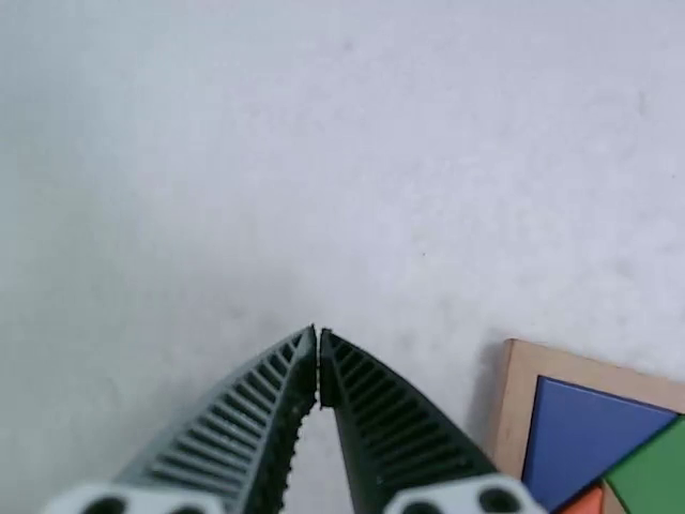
| the spot at 397,295 distance from lens | 16 cm |
| the spot at 626,233 distance from lens | 17 cm |
| the spot at 654,342 distance from lens | 17 cm |
| the spot at 29,377 distance from lens | 15 cm |
| the spot at 478,462 distance from lens | 8 cm |
| the spot at 566,421 distance from lens | 15 cm |
| straight-line distance the spot at 654,342 to the spot at 566,421 | 5 cm |
| estimated depth of the spot at 528,285 | 17 cm |
